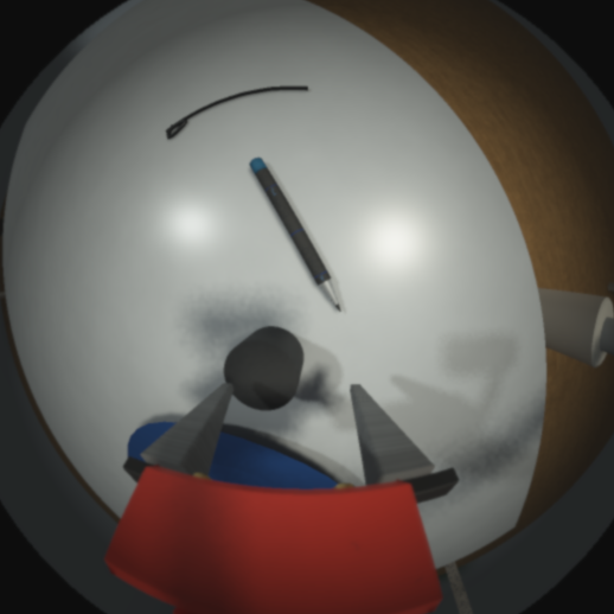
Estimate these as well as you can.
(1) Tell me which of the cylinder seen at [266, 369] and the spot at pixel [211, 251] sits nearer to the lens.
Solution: The cylinder seen at [266, 369]
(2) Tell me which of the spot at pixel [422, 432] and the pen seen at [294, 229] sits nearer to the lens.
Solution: The pen seen at [294, 229]
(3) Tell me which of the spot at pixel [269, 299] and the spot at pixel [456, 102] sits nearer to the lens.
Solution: The spot at pixel [269, 299]
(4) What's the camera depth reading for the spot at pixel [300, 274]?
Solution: About 13.6 cm
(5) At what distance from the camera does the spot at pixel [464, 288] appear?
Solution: About 12.8 cm
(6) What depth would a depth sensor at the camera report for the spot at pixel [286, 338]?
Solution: About 12.6 cm
